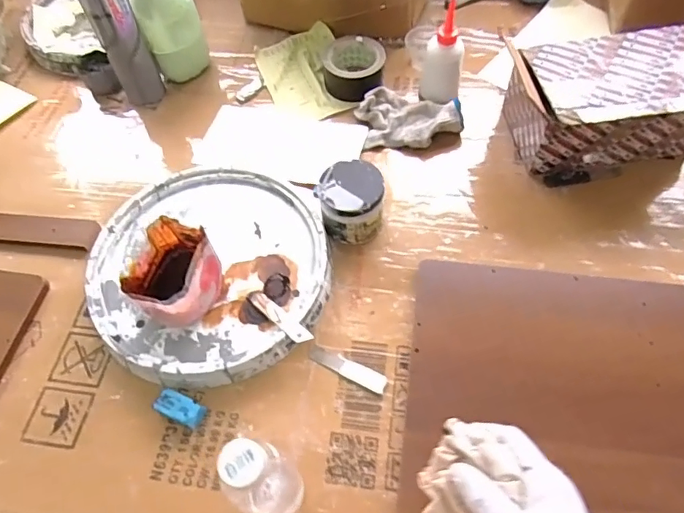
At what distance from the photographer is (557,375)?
55.6 cm

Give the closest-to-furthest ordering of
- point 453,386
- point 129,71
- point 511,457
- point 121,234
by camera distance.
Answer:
point 511,457, point 453,386, point 121,234, point 129,71

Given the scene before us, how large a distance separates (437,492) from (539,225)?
1.387ft

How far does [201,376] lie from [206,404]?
0.04 m

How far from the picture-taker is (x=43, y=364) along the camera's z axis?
0.58 metres

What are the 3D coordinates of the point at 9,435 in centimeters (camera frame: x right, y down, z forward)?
(-36.2, 19.5, 53.7)

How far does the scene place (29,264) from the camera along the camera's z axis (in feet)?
2.09

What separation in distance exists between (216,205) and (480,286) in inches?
14.14

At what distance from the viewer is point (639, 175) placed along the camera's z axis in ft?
2.26

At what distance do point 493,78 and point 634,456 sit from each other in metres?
0.56

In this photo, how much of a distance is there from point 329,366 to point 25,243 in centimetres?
43.5

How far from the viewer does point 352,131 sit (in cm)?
74.3

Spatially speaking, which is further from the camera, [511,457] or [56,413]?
[56,413]

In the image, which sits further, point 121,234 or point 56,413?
point 121,234

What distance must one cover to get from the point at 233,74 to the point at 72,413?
55.4 centimetres

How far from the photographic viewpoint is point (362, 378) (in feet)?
1.83

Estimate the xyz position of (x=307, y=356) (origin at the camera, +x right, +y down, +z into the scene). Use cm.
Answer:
(-4.0, 11.7, 57.2)

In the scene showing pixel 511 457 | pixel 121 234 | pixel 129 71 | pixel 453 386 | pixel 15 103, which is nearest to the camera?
pixel 511 457

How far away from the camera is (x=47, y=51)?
802mm

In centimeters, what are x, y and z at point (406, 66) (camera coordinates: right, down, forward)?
(10.5, -30.9, 80.1)

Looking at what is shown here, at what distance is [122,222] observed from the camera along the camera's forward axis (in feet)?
2.09

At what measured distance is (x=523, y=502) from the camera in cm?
32.5

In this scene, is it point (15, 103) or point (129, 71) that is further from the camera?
point (15, 103)
